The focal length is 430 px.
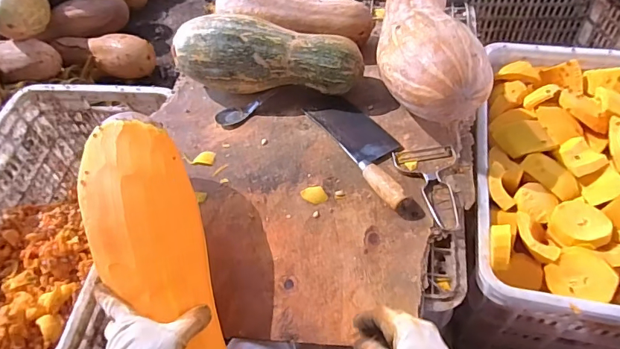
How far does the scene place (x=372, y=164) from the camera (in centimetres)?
63.5

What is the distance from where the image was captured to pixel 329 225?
61.3cm

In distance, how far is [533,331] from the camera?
2.086ft

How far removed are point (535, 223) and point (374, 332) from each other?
0.32 meters

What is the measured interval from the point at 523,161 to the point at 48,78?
1.22 metres

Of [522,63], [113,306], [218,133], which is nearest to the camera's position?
[113,306]

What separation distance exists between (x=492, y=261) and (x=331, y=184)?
0.25 meters

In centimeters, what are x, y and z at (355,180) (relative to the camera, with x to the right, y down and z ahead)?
(6.9, 0.8, 64.7)

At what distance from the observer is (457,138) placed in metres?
0.68

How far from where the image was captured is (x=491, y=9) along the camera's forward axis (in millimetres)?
1167

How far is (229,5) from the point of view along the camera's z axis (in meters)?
0.79

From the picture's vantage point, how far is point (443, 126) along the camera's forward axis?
0.69m

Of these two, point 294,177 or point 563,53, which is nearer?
point 294,177

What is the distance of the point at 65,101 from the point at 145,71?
0.36 metres

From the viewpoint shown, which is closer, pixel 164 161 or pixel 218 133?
pixel 164 161

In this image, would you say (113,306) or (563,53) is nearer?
(113,306)

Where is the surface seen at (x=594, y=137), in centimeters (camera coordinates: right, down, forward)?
(46.4, -6.0, 70.4)

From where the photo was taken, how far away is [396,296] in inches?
21.37

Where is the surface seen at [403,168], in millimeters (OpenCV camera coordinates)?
(141, -10, 651)

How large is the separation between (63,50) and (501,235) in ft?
4.04

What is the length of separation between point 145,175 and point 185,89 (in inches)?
13.23

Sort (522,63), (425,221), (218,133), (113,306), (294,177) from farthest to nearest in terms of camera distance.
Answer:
(522,63) → (218,133) → (294,177) → (425,221) → (113,306)

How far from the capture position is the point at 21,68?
117.5cm
